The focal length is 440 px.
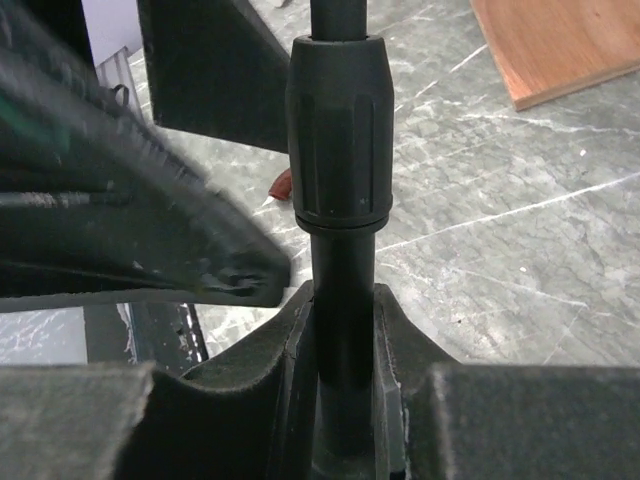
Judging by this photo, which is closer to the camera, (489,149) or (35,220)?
(35,220)

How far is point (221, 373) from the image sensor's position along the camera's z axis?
75 mm

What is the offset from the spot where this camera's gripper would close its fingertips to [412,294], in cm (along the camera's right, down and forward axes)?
(6.1, 2.3, 17.6)

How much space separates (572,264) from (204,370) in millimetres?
280

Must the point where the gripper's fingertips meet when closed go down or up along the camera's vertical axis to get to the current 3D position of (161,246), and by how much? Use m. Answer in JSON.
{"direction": "up", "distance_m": 0.017}

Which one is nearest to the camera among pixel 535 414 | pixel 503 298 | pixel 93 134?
pixel 535 414

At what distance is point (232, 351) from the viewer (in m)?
0.089

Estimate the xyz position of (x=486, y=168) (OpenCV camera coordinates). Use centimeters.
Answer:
(13.8, -5.9, 34.8)

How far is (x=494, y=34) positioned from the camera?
39.9 cm

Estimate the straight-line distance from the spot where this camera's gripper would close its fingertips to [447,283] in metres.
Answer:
0.189

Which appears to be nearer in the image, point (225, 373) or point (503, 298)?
point (225, 373)

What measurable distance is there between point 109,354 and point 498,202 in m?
0.383

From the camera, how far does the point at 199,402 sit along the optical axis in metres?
0.043

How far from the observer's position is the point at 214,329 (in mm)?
399

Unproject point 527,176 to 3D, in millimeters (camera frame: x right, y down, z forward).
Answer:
(164, -50, 327)

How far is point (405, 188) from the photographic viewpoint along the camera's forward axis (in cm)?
37.6

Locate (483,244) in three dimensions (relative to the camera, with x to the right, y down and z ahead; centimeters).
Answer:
(12.4, 0.3, 31.8)

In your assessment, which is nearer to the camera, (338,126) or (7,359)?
(338,126)

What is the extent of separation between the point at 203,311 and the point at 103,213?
34.6 cm

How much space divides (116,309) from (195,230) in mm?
428

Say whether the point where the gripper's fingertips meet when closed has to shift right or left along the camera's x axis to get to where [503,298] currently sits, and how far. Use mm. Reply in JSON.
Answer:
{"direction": "right", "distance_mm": 119}

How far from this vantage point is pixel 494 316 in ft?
0.950

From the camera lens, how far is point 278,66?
0.485ft

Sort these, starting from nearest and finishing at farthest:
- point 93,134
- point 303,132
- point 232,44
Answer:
point 93,134, point 303,132, point 232,44

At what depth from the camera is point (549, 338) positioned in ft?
0.875

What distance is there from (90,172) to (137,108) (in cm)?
66.4
